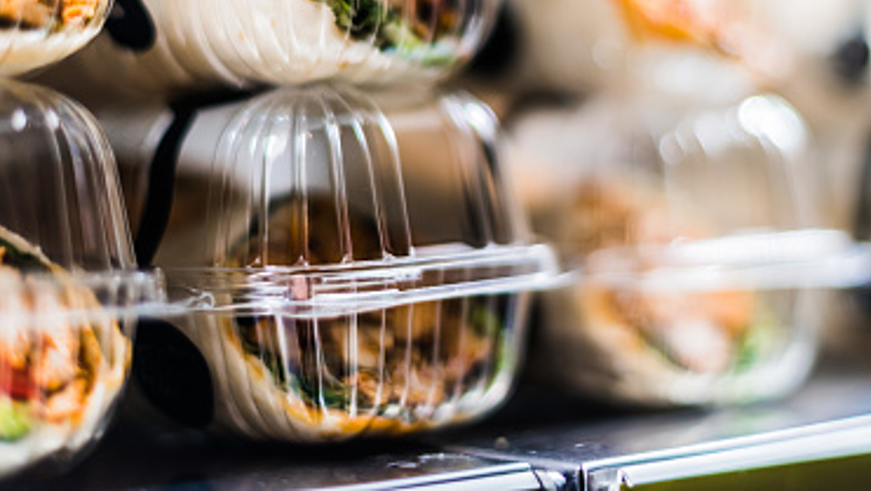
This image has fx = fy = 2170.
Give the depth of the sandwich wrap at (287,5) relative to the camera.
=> 52.0 cm
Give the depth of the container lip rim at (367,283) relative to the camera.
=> 51.7 cm
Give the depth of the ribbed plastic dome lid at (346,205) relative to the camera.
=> 52.6 cm
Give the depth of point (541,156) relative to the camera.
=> 62.3 cm
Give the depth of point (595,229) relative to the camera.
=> 61.1 cm
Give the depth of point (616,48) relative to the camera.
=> 62.5 cm
